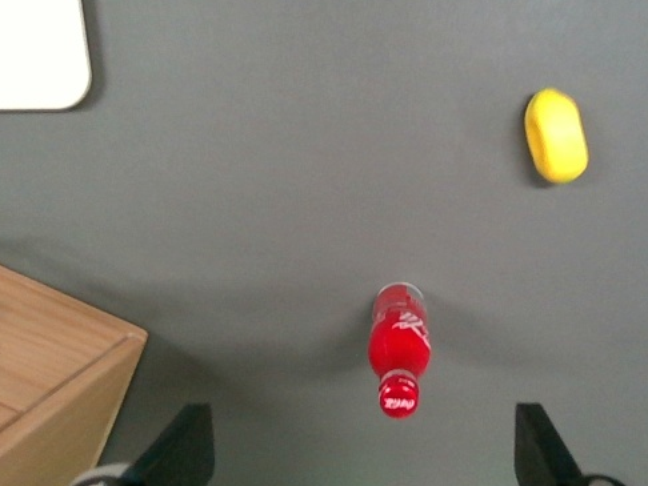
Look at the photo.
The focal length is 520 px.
Depth of the yellow lemon from the viewer? Answer in a sentence. -> Looking through the camera, the yellow lemon is about 44.7 cm away.
Depth of the tray from the viewer? Answer in a sentence. -> Looking through the camera, the tray is about 46.3 cm away.
Depth of the coke bottle from the viewer? Answer in a sentence. -> Looking through the camera, the coke bottle is about 39.6 cm away.
